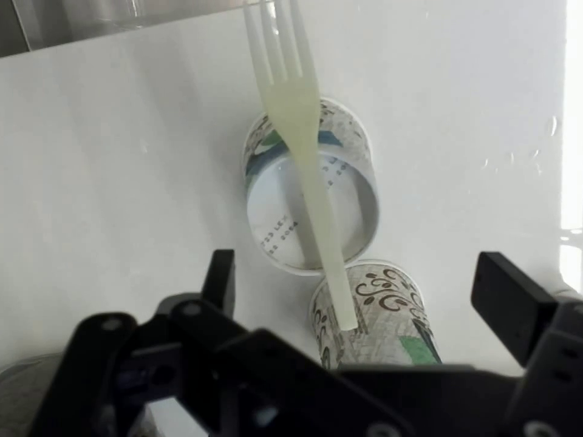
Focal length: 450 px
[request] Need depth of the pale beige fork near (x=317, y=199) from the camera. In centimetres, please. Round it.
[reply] 20 centimetres
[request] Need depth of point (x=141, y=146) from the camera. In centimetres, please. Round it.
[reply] 30 centimetres
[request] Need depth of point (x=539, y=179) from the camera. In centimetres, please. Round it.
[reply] 31 centimetres
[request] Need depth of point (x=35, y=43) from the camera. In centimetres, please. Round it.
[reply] 29 centimetres
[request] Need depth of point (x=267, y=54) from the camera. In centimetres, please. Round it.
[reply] 18 centimetres
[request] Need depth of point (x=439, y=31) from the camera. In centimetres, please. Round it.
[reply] 28 centimetres
